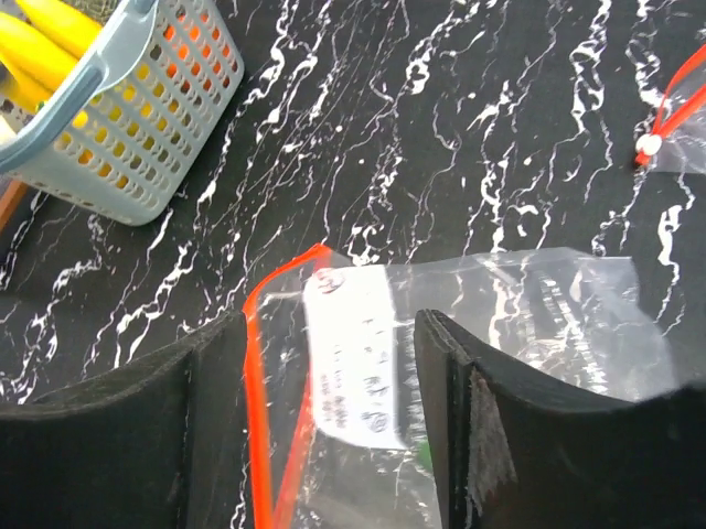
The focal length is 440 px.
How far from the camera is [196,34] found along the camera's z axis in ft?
1.328

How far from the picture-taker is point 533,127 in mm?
398

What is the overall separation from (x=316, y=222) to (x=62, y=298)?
0.297 m

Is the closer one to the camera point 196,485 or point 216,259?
point 196,485

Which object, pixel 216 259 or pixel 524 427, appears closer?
pixel 524 427

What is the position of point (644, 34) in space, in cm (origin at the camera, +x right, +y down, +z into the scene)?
(27.1, -21.8, 39.9)

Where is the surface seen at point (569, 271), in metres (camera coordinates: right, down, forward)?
(0.176, 0.002, 0.352)

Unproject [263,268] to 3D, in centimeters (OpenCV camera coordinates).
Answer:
(-8.8, 0.0, 42.2)

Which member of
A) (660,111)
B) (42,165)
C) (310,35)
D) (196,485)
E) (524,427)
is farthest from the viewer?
(310,35)

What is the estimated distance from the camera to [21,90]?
1.171ft

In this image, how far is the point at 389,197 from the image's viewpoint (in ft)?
1.350

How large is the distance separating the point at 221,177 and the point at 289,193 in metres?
0.086

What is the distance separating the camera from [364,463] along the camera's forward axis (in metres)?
0.343

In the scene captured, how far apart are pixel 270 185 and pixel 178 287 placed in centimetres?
14.0

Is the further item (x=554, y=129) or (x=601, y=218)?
(x=554, y=129)

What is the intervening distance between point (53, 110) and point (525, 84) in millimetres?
400

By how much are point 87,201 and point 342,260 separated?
24.0cm

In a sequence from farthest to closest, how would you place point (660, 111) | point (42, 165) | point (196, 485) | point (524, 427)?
1. point (660, 111)
2. point (42, 165)
3. point (196, 485)
4. point (524, 427)

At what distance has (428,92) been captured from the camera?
43.7 centimetres

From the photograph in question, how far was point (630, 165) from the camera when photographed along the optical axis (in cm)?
36.6

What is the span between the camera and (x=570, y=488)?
0.177 feet

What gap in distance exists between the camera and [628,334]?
0.327 meters

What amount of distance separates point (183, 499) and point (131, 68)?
1.178ft
